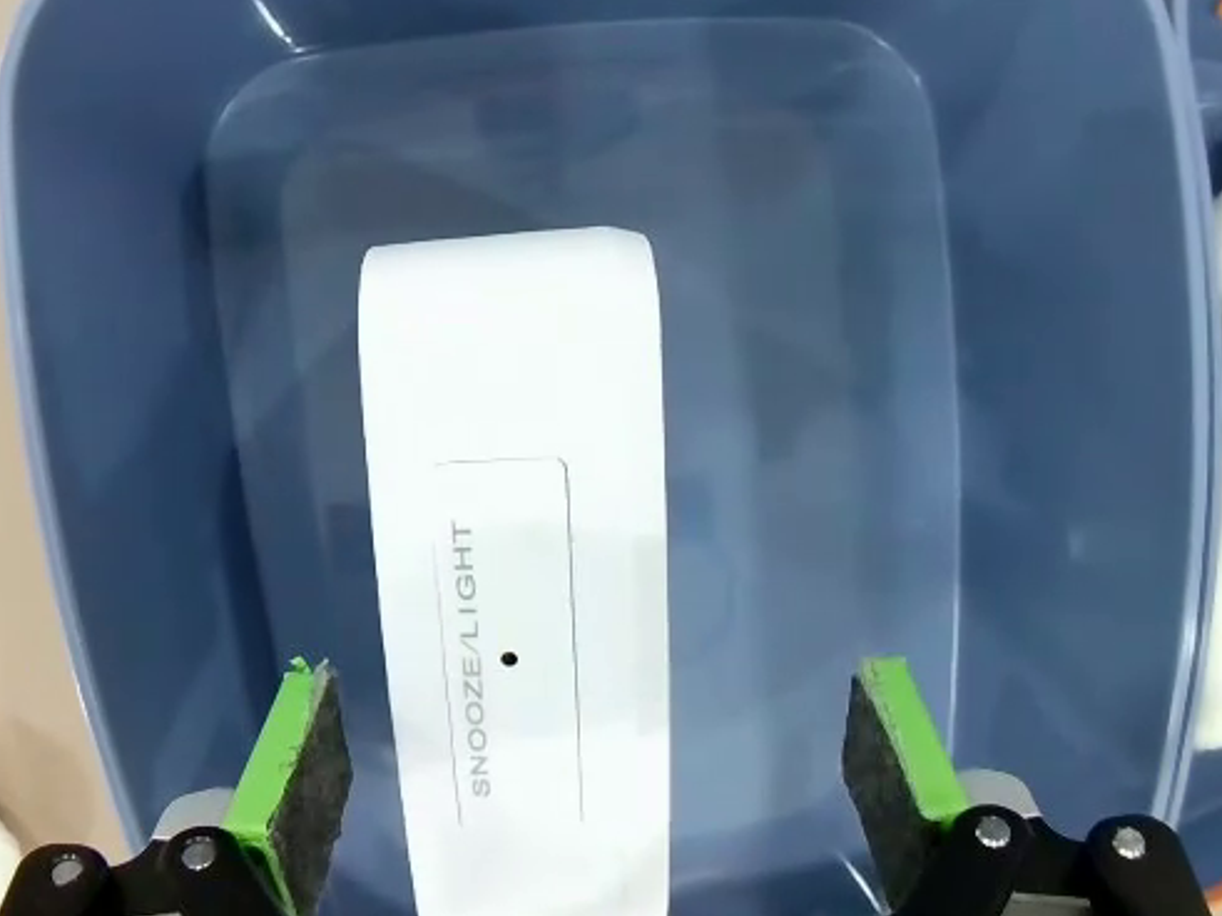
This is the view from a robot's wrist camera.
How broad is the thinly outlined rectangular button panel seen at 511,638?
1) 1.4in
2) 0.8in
2
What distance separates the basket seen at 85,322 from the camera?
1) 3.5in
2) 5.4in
2
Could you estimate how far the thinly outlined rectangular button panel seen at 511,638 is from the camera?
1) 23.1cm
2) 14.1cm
2
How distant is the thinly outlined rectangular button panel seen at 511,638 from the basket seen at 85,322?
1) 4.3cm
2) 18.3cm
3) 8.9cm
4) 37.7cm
3
